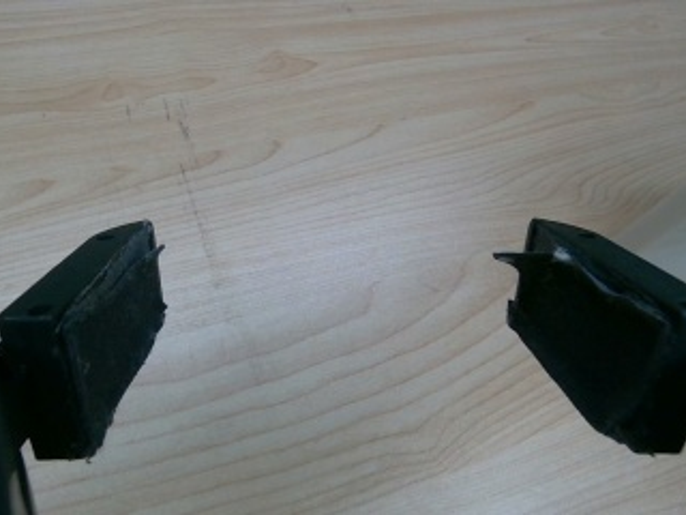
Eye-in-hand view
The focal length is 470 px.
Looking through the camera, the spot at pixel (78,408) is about 7.0 centimetres away.
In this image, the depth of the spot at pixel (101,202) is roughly 21.4 centimetres.
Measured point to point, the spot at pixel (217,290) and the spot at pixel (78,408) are 13.6 centimetres apart.
